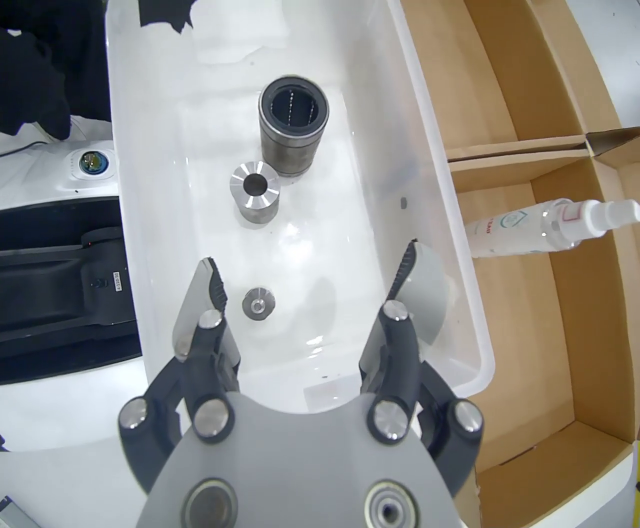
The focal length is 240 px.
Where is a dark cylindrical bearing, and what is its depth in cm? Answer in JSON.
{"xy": [294, 130], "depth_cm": 16.7}
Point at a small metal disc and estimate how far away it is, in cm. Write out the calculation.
Pixel: (257, 302)
Opposite edges: (246, 315), (270, 291)
Span in pixels = sqrt((270 - 246)**2 + (315 - 291)**2) = 34 px
True span ~ 2.5 cm
Distance = focal length * true span / span in pixels = 240 * 2.5 / 34 = 17.6 cm
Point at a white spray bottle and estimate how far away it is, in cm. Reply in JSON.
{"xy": [540, 225], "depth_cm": 16.8}
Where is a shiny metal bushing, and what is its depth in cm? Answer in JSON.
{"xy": [255, 191], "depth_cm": 19.2}
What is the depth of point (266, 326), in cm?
22.0
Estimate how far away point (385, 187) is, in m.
0.214
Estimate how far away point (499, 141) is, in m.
0.272
